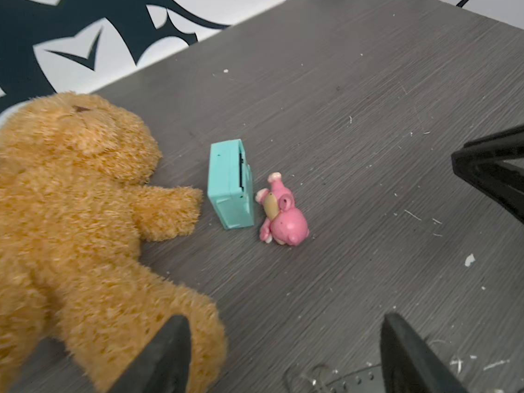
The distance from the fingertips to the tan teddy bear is 21.9 centimetres.
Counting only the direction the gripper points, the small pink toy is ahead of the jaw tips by 15.5 centimetres.
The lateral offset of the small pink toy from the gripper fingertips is 0.5 centimetres to the right.
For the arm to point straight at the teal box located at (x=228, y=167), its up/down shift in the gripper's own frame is 4.7 centimetres down.
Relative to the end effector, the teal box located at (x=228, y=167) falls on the left.
